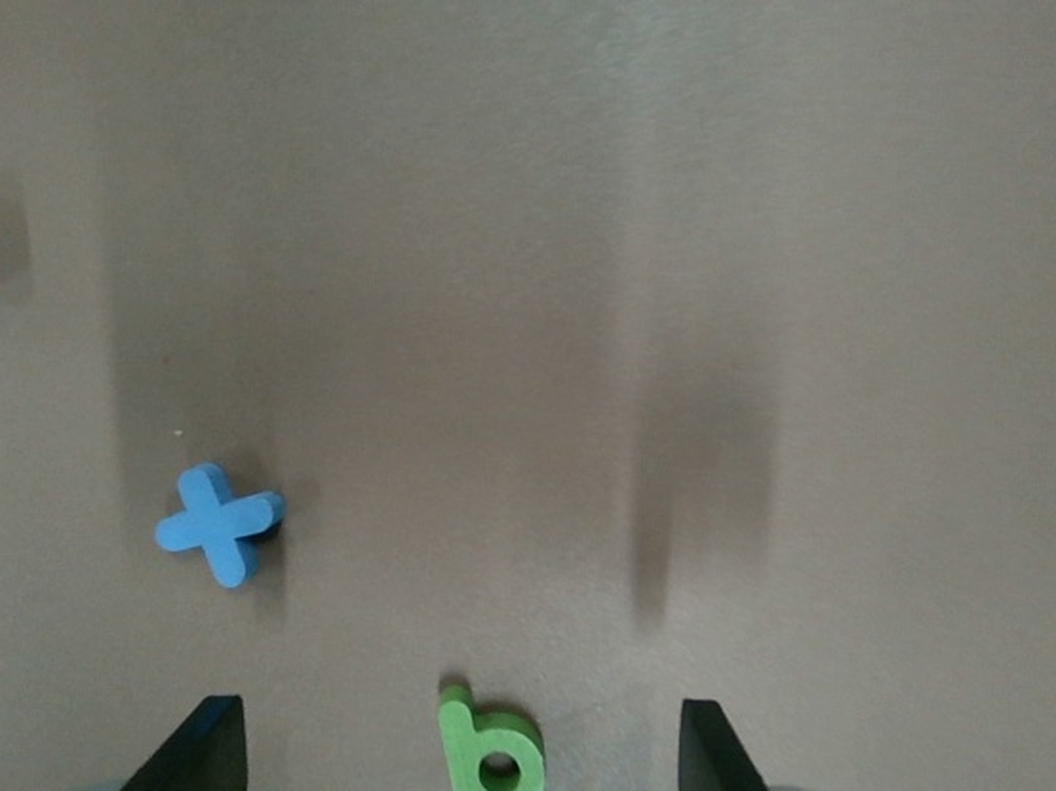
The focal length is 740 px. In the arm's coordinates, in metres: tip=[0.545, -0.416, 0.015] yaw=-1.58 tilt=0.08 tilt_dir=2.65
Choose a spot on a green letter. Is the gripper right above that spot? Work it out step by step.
Green letter: at (474, 736)
Where the gripper would land: (468, 708)
Gap right in the image ≈ 0.002 m
Gap up in the image ≈ -0.007 m
Image right, in the arm's axes = (cos(yaw), sin(yaw)) = (cos(-1.58), sin(-1.58)) = (-0.009, -1.000)
Image up, in the arm's axes = (-sin(yaw), cos(yaw)) = (1.000, -0.009)
Move = gap right × image right + gap up × image up = 0.002 × (-0.009, -1.000) + (-0.007) × (1.000, -0.009) = (-0.007, -0.002) m
Target = tip + move = (0.545, -0.416) + (-0.007, -0.002) = (0.538, -0.418) m
Length of the move = √((-0.007)² + (-0.002)²) = 0.007 m
Lined up (within 0.02 m)? 0.007 < 0.02, so yes
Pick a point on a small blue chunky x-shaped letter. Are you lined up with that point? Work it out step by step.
Small blue chunky x-shaped letter: at (217, 521)
Where the gripper would land: (468, 708)
Gap right in the image ≈ -0.058 m
Gap up in the image ≈ 0.047 m
Image right, in the arm's axes = (cos(yaw), sin(yaw)) = (cos(-1.58), sin(-1.58)) = (-0.009, -1.000)
Image up, in the arm's axes = (-sin(yaw), cos(yaw)) = (1.000, -0.009)
Move = gap right × image right + gap up × image up = -0.058 × (-0.009, -1.000) + 0.047 × (1.000, -0.009) = (0.048, 0.058) m
Target = tip + move = (0.545, -0.416) + (0.048, 0.058) = (0.593, -0.358) m
Length of the move = √(0.048² + 0.058²) = 0.075 m
Lined up (within 0.02 m)? 0.075 ≥ 0.02, so no
